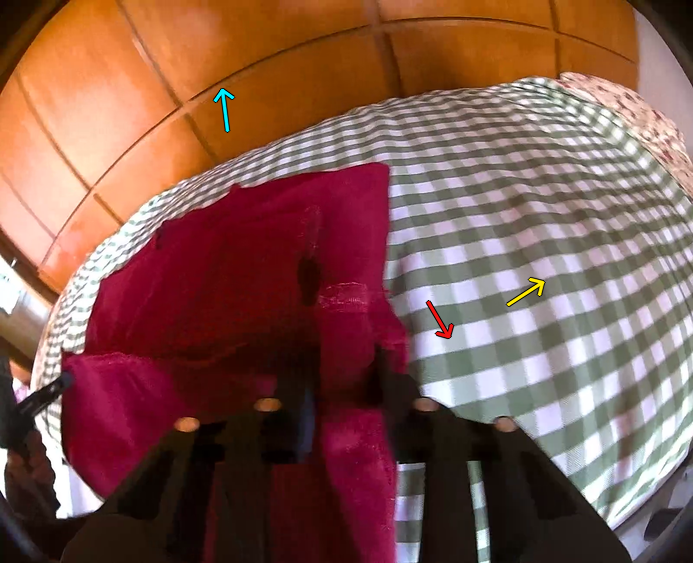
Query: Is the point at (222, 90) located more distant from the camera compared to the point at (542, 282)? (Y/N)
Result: Y
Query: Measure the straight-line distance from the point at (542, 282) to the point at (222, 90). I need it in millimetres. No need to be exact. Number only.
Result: 536
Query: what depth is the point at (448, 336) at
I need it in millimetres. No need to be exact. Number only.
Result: 134
